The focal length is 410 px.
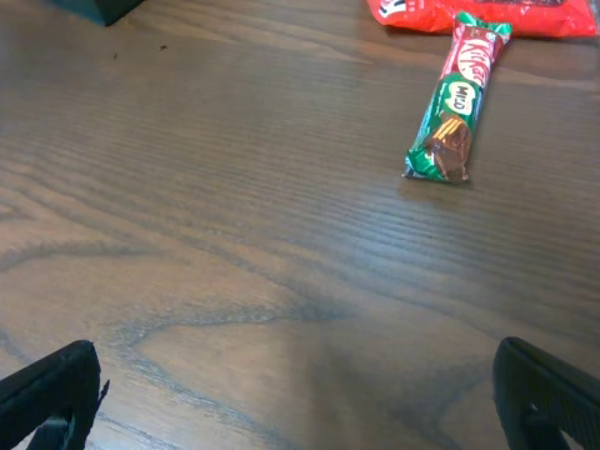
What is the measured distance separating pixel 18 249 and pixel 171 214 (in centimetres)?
8.8

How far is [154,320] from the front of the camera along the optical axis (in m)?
0.198

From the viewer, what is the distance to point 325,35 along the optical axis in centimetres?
30.5

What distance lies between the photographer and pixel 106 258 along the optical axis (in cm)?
21.7

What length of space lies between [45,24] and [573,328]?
432 mm

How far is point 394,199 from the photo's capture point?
0.745ft

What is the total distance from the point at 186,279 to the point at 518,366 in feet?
0.528

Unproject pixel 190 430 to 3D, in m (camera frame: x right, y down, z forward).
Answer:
(-0.047, 0.088, 0.172)

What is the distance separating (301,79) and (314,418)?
0.214 metres

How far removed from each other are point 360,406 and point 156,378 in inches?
3.64

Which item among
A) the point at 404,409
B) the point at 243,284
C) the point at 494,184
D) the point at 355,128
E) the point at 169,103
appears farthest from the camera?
the point at 169,103

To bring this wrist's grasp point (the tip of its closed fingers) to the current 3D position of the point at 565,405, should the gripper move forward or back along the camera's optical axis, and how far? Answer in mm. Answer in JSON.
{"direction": "back", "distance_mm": 22}

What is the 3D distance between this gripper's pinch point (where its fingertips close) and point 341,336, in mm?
99

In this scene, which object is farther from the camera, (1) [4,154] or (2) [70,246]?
(1) [4,154]

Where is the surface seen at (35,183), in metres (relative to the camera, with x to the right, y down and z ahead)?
(-0.165, -0.026, 0.247)

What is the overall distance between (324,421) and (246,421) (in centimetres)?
3.3

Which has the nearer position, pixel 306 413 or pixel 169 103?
pixel 306 413

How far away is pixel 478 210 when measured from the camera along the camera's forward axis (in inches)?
8.67

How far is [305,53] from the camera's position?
29.6 centimetres

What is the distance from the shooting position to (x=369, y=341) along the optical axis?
18.8 cm

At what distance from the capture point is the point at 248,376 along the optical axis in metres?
0.182

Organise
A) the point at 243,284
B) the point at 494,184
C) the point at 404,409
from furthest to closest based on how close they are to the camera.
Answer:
1. the point at 494,184
2. the point at 243,284
3. the point at 404,409

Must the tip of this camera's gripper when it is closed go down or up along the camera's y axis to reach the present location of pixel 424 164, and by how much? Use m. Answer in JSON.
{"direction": "up", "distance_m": 0.067}

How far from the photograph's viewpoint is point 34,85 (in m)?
0.296

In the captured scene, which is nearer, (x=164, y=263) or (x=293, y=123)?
(x=164, y=263)

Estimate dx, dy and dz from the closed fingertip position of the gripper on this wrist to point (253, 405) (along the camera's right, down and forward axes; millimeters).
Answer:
(-18, 44, 81)

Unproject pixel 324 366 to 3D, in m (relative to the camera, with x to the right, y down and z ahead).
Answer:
(0.011, 0.064, 0.183)
